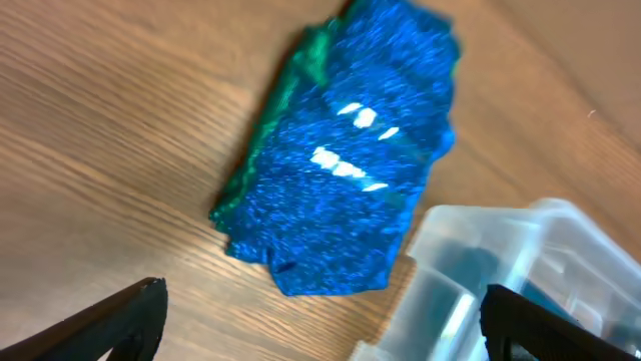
Compute the distance along the gripper's forward axis from the finger tips to the container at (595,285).
Options: 9.0cm | 4.2cm | 2.0cm | 19.1cm
19.1cm
Check whether the container lies right of the TCP.
Options: Yes | No
Yes
